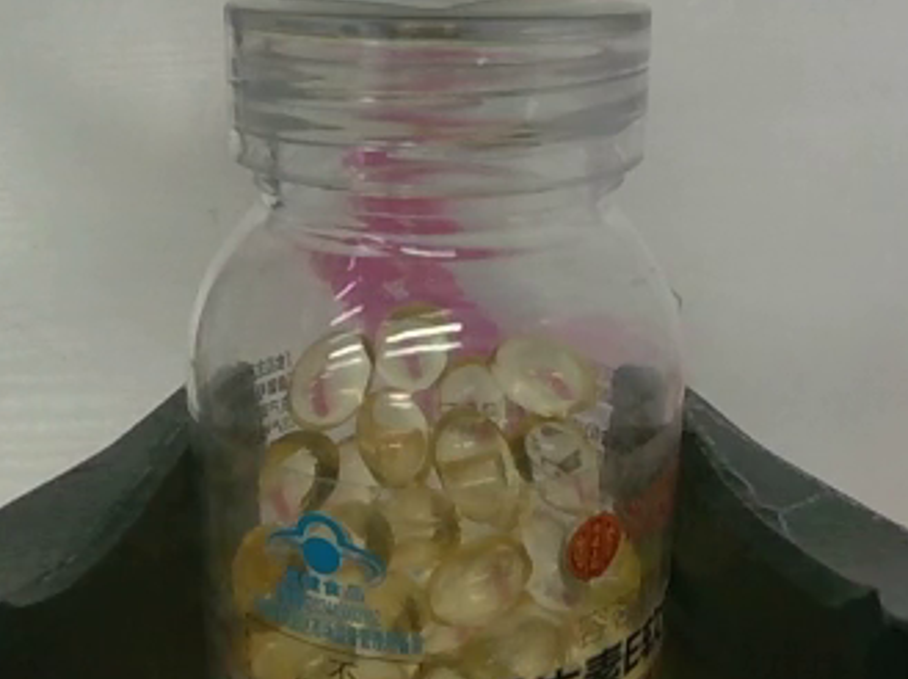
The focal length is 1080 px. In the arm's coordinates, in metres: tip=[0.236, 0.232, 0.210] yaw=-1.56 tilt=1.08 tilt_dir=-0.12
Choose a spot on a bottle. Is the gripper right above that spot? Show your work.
Bottle: at (437, 382)
Spot straight below the gripper: (439, 381)
Offset right in the image ≈ -0.014 m
Offset up in the image ≈ -0.004 m
Image right, in the arm's axes = (cos(yaw), sin(yaw)) = (cos(-1.56), sin(-1.56)) = (0.011, -1.000)
Image up, in the arm's axes = (-sin(yaw), cos(yaw)) = (1.000, 0.011)
Move = offset right * image right + offset up * image up = -0.014 * (0.011, -1.000) + (-0.004) * (1.000, 0.011) = (-0.004, 0.014) m
New position = tip + move = (0.236, 0.232) + (-0.004, 0.014) = (0.232, 0.246) m
Length of the move = sqrt((-0.004)^2 + 0.014^2) = 0.015 m
Lined up (within 0.02 m)? 0.015 < 0.02, so yes
